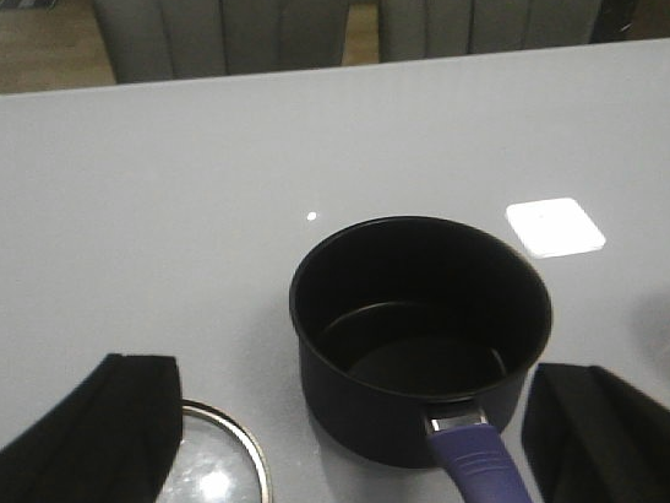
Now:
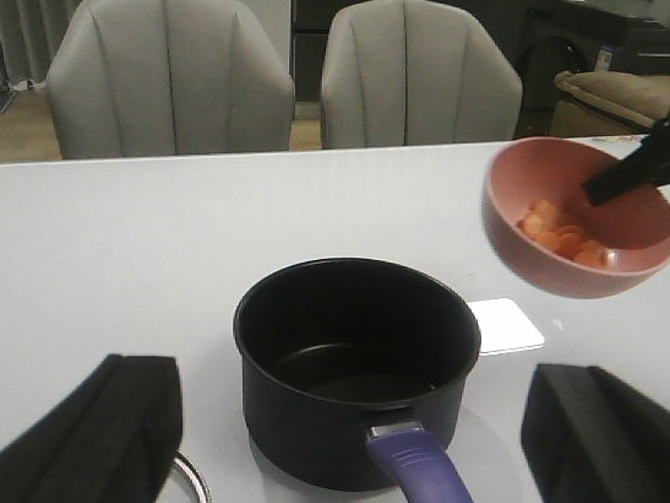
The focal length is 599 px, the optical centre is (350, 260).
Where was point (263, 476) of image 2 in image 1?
[321, 447]
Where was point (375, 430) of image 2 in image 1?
[436, 423]
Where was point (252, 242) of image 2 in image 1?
[306, 179]
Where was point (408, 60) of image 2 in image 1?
out of view
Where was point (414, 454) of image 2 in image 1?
[478, 464]
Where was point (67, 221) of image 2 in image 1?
[119, 156]
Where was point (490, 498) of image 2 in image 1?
hidden
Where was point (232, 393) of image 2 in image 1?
[288, 354]
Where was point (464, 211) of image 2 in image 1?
[535, 137]
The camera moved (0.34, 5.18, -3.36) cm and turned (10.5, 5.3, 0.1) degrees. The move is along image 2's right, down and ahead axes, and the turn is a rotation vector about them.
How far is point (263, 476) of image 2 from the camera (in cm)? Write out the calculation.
Match in image 1: (321, 447)
Lens distortion: small
Corrected for the turn = (321, 447) rotated by (-10.5, -5.3, -0.1) degrees = (261, 579)
Parallax in y = 579 - 476 = 103 px
Pixels from centre = 579 - 260 = 319 px
Depth = (focal length * move down - pixels from centre * move ahead) / parallax = (599 * 5.18 - 319 * (-3.36)) / 103 = (3102.82 - (-1071.84)) / 103 = 4174.66 / 103 = 40.5 cm
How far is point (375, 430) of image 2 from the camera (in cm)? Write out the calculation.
Match in image 1: (436, 423)
Lens distortion: small
Corrected for the turn = (436, 423) rotated by (-10.5, -5.3, -0.1) degrees = (384, 546)
Parallax in y = 546 - 430 = 116 px
Pixels from centre = 546 - 260 = 286 px
Depth = (focal length * move down - pixels from centre * move ahead) / parallax = (599 * 5.18 - 286 * (-3.36)) / 116 = (3102.82 - (-960.96)) / 116 = 4063.78 / 116 = 35.0 cm
